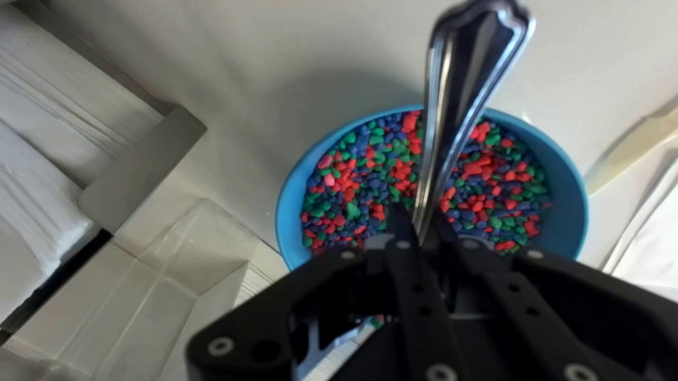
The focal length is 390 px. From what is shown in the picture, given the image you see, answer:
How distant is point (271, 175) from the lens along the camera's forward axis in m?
0.290

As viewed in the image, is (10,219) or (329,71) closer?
(10,219)

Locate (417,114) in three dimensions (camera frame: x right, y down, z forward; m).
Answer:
(0.040, -0.042, 0.208)

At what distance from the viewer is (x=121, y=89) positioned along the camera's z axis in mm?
244

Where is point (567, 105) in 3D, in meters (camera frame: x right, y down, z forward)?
(0.137, -0.053, 0.237)

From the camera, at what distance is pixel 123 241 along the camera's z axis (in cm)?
34.7

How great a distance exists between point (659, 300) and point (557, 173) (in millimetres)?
116

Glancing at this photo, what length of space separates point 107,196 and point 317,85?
132mm

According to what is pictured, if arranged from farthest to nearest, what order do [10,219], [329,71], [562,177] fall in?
[329,71] > [562,177] > [10,219]

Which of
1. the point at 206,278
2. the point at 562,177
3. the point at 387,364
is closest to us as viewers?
the point at 387,364

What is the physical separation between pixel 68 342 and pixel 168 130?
191mm

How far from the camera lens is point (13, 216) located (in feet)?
0.529

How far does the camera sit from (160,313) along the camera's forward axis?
13.95 inches

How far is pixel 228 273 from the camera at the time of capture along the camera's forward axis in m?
0.359

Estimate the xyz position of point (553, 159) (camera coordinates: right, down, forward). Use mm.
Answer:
(106, -17, 194)

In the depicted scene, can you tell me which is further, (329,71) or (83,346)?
(83,346)

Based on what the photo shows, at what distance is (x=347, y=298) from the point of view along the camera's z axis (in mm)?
120

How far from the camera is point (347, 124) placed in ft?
0.621

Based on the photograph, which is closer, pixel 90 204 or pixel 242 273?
pixel 90 204

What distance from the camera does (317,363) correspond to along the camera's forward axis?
0.108m

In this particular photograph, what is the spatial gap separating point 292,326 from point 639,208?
28.8 cm

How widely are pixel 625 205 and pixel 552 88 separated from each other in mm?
112

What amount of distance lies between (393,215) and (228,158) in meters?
0.169
